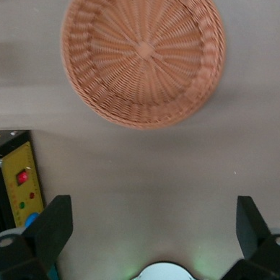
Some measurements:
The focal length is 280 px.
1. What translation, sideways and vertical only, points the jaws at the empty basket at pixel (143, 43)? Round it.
Left: 0.05 m and up: 0.12 m
